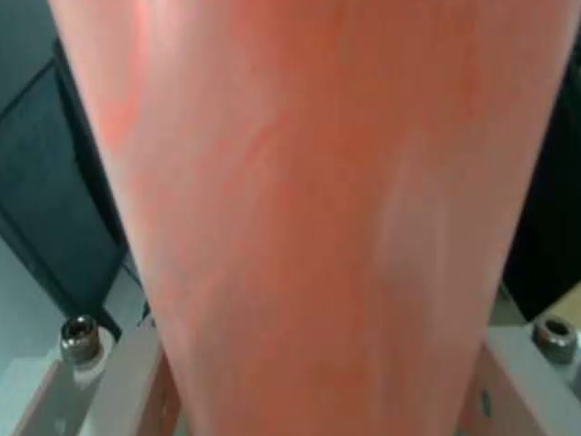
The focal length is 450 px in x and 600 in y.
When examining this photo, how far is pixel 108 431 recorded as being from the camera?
0.064 m

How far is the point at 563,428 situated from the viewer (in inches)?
2.68

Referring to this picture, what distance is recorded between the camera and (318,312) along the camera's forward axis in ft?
0.193

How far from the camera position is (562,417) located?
0.070m

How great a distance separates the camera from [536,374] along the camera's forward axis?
7.8cm

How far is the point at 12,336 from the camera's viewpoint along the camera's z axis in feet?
2.215

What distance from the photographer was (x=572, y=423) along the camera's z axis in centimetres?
6.9
